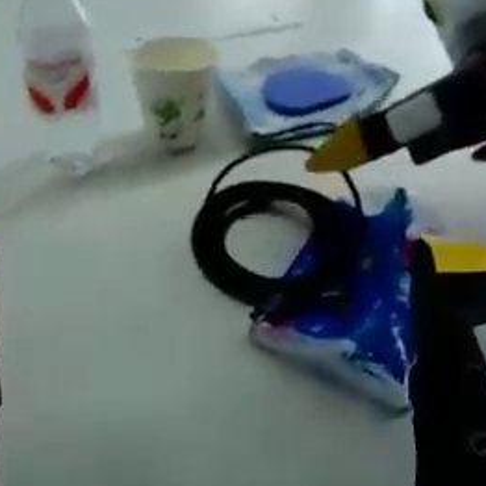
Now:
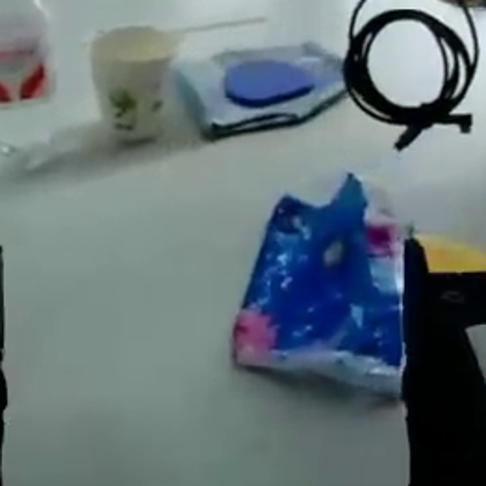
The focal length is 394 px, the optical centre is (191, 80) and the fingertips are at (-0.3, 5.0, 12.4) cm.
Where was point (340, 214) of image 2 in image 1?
[383, 226]
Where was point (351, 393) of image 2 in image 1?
[374, 398]
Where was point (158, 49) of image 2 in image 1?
[199, 58]
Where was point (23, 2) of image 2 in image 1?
[66, 13]
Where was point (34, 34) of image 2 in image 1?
[79, 44]
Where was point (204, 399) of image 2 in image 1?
[228, 402]
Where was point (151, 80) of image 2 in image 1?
[195, 90]
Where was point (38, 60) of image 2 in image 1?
[82, 70]
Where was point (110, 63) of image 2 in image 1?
[152, 73]
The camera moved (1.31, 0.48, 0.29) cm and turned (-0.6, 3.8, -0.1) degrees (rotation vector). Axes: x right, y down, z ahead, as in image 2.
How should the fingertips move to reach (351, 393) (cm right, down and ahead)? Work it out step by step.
In image 1: (374, 398)
Lens distortion: too large to triangulate
Depth ≈ 14.7 cm
Right of the camera ≈ 8.5 cm
Down from the camera ≈ 16.6 cm
Offset = (right, down, depth) − fingertips = (8.5, 16.6, 14.7) − (-0.3, 5.0, 12.4) = (8.8, 11.6, 2.3) cm
Between the fingers? no
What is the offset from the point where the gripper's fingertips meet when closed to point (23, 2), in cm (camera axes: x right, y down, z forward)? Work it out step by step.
In image 1: (66, 13)
Lens distortion: too large to triangulate
Depth ≈ 24.1 cm
Right of the camera ≈ -11.2 cm
Down from the camera ≈ -5.2 cm
Offset = (right, down, depth) − fingertips = (-11.2, -5.2, 24.1) − (-0.3, 5.0, 12.4) = (-10.9, -10.2, 11.7) cm
Between the fingers? no
